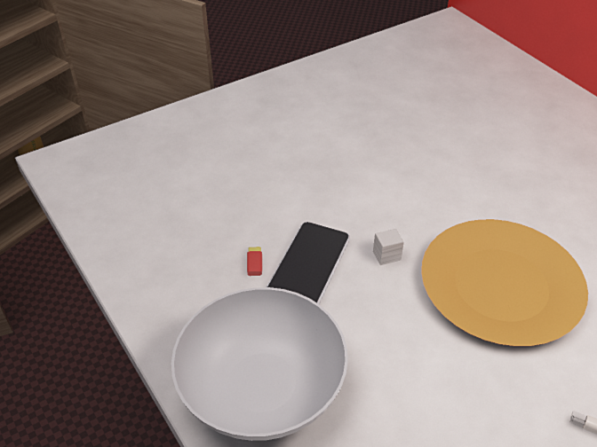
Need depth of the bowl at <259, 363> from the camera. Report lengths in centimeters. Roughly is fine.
81cm
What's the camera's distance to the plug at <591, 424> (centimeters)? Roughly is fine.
74cm
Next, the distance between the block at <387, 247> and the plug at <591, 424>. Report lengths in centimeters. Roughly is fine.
32cm
